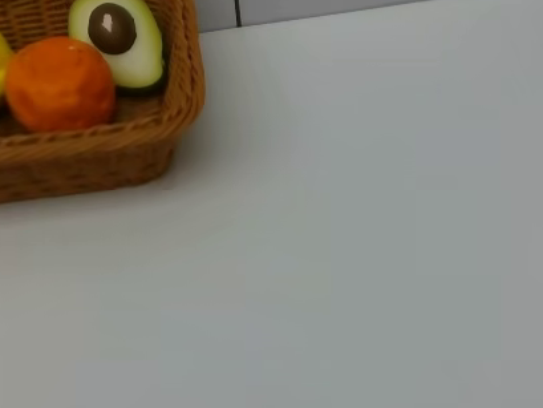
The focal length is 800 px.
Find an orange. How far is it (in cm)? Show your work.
Position in the image: (61, 88)
Endpoints: (5, 84), (113, 84)
Apparent size = 113 - 5 = 108 px
Real size: about 6.9 cm
Distance from the camera = focal length * real size / apparent size = 800 * 6.9 / 108 = 51.1 cm
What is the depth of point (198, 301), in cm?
48.0
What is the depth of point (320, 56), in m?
0.635
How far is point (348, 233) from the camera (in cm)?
50.5
